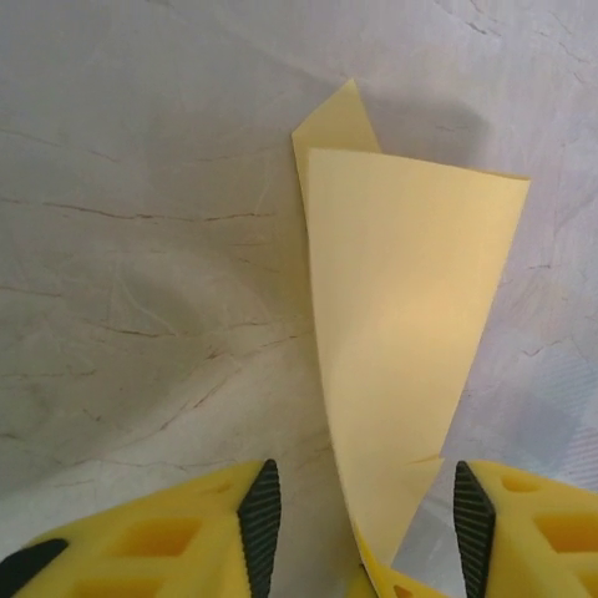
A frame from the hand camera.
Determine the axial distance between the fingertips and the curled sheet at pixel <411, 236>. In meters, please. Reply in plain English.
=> Ignoring sideways offset, the curled sheet at pixel <411, 236> is ahead of the fingertips along the approach axis by 0.062 m.
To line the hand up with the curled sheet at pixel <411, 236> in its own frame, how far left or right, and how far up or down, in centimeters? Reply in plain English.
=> In the gripper's own frame, pointing the fingers straight at the curled sheet at pixel <411, 236> calls for a shift of 1.3 cm right and 2.9 cm up.
